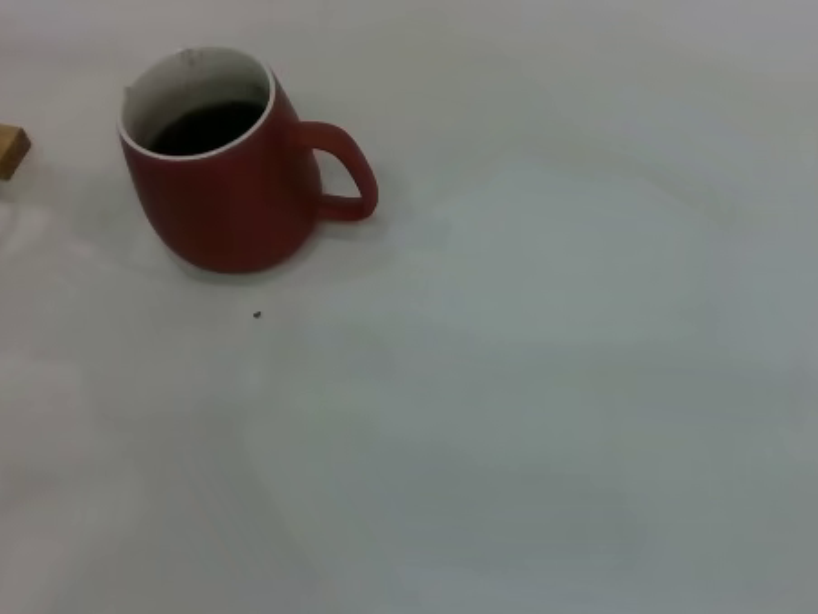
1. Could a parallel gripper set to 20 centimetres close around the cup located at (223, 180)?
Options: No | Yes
Yes
